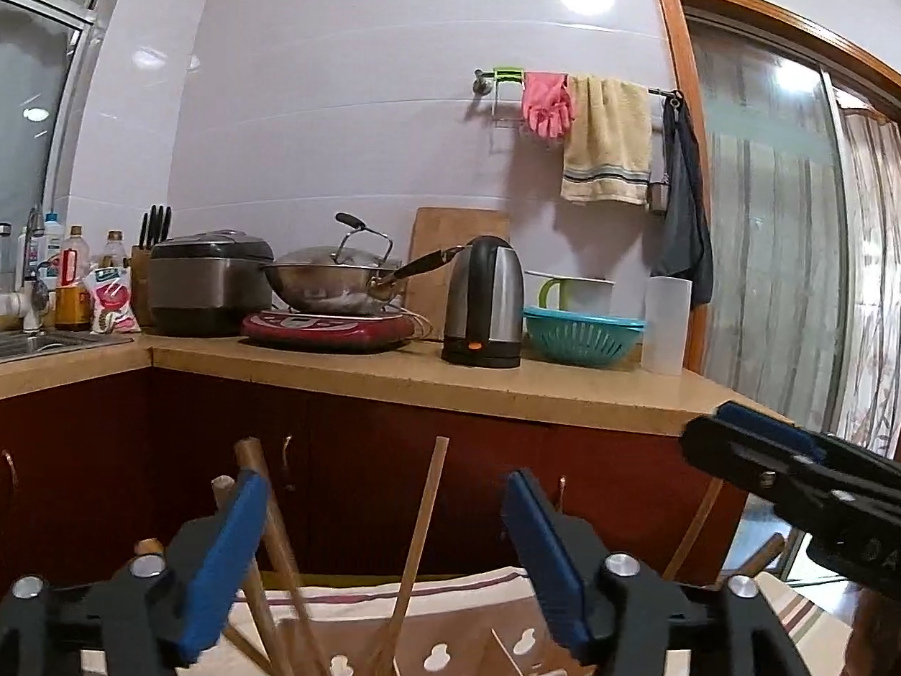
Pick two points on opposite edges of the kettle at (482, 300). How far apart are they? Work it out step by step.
Physical size ~ 13.6 cm
Edges: (448, 297), (523, 304)
Apparent size = sqrt((523 - 448)**2 + (304 - 297)**2) = 75 px
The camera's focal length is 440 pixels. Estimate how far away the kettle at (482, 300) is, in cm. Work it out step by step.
Depth = focal length * physical size / apparent size = 440 * 13.6 / 75 = 79.8 cm
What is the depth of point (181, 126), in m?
1.37
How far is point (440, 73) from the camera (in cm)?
108.0
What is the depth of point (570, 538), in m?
0.08
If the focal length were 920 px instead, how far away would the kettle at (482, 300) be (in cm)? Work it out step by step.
Depth = focal length * physical size / apparent size = 920 * 13.6 / 75 = 166.8 cm
